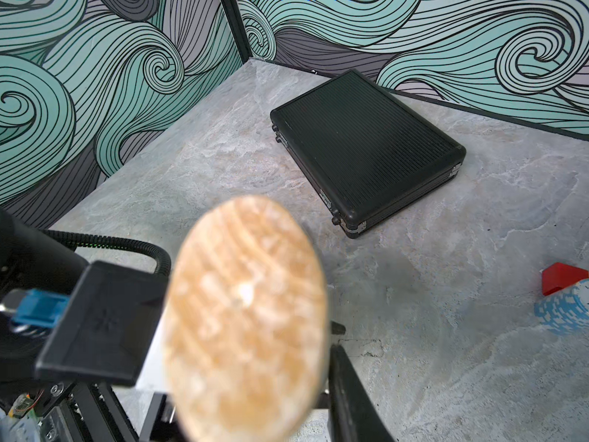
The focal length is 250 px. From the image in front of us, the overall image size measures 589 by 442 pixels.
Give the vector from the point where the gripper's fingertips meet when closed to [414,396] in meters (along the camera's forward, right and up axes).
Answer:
(0.192, 0.138, -0.140)

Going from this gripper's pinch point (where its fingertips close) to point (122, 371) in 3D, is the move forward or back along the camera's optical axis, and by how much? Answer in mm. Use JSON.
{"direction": "back", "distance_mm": 26}

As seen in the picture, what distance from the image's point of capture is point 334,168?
1.313 feet

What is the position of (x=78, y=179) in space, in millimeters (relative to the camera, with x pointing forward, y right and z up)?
(614, -534, 96)

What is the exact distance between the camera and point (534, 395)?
0.27 metres

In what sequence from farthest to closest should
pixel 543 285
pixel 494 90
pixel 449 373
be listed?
pixel 494 90
pixel 543 285
pixel 449 373

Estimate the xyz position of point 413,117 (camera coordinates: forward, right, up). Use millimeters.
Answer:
(428, 206, 167)

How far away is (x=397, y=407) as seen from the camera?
0.29m

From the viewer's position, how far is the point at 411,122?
1.387 ft

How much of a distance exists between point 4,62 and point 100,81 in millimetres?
146

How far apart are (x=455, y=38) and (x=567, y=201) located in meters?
0.33

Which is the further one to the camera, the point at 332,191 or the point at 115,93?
the point at 115,93

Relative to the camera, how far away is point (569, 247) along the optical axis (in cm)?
33.7

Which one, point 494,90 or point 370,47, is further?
point 370,47

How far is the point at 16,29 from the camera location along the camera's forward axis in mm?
455

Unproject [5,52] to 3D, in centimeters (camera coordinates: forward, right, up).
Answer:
(45.5, -53.1, 28.7)

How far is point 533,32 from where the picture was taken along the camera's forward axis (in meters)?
0.40

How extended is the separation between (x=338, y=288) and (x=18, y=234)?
1.071 feet

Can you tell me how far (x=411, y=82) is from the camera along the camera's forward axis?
58.0 cm

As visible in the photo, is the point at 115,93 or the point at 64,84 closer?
the point at 64,84

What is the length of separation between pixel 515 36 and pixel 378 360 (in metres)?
0.54

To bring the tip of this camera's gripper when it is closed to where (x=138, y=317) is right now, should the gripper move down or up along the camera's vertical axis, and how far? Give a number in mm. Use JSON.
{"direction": "up", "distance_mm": 22}

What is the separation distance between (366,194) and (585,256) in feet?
0.97

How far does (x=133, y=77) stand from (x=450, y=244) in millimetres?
774

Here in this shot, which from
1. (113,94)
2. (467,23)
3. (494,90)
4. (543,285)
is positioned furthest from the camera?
(113,94)

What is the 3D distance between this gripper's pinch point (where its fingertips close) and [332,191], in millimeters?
300

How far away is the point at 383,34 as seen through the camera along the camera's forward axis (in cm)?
54.9
